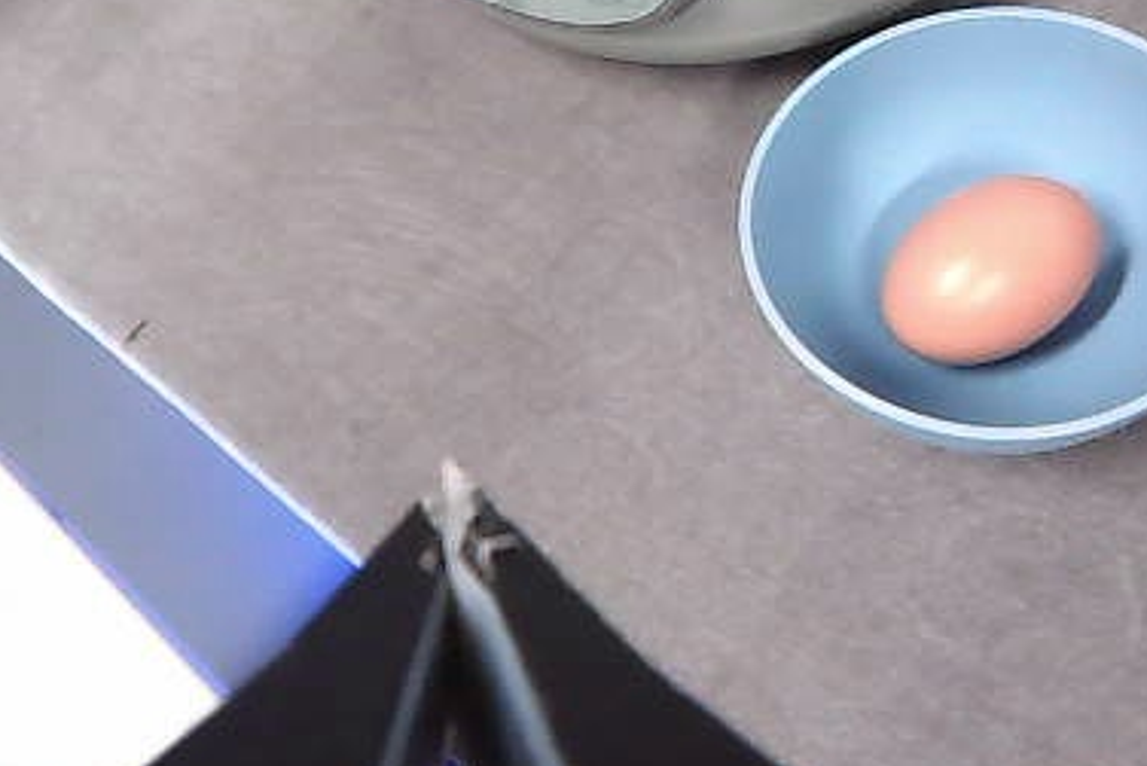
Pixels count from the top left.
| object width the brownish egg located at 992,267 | 2 inches. |
